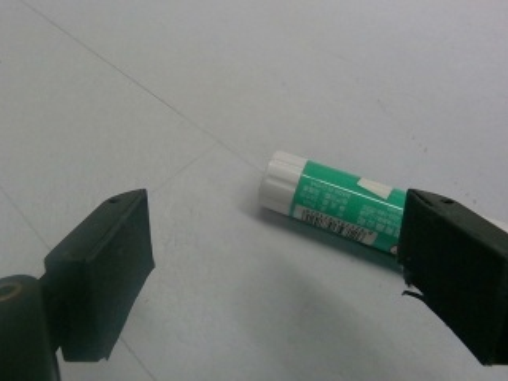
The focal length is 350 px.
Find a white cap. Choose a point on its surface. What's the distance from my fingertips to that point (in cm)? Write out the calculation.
Where the fingertips would meet: at (271, 210), depth ≈ 11.2 cm
White cap: at (284, 165), depth ≈ 14.3 cm
Forward = object depth - fingertip depth = 14.3 - 11.2 = 3.1 cm
Right of the fingertips ≈ 0.8 cm
Down from the fingertips ≈ -1.7 cm
Straight-line distance = sqrt(forward^2 + right^2 + down^2) = sqrt(3.1^2 + 0.8^2 + (-1.7)^2) = 3.6 cm
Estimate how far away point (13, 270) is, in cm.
13.9
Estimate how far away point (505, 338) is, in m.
0.066
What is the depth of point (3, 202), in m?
0.158
